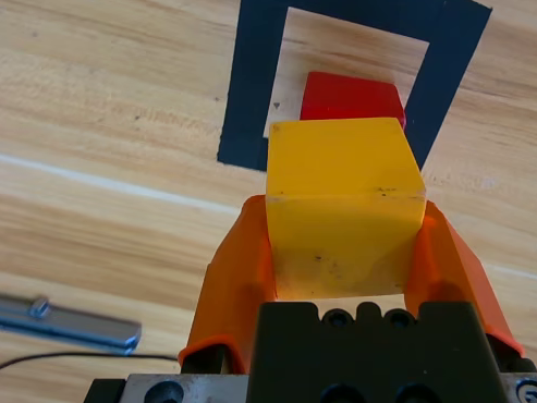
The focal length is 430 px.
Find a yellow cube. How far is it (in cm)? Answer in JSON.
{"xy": [342, 204], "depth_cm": 11.2}
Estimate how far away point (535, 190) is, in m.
0.220
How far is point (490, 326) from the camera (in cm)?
8.9
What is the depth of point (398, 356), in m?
0.071
